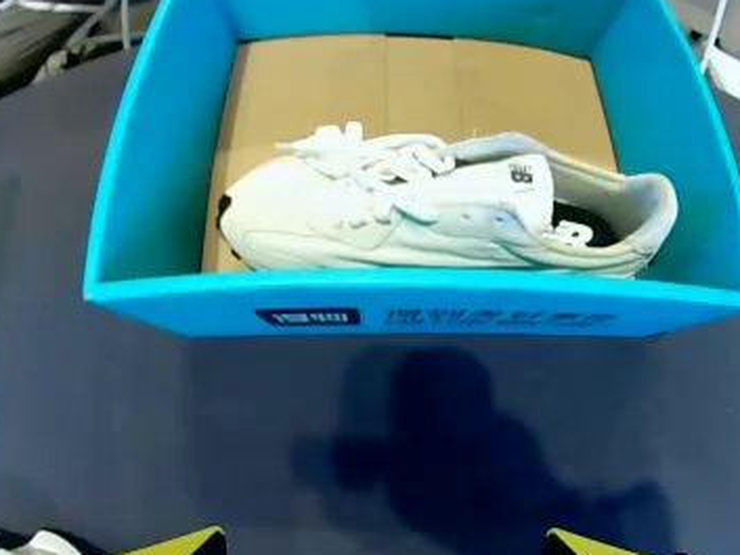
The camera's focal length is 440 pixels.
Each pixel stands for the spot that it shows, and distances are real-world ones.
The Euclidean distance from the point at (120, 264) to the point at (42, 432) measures 9 inches.
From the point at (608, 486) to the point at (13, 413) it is 21 inches.
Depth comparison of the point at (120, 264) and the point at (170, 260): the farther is the point at (170, 260).
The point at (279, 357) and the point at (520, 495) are 8 inches apart.
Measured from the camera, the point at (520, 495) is 11 inches away.
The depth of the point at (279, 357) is 12 inches.
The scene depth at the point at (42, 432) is 12 inches.
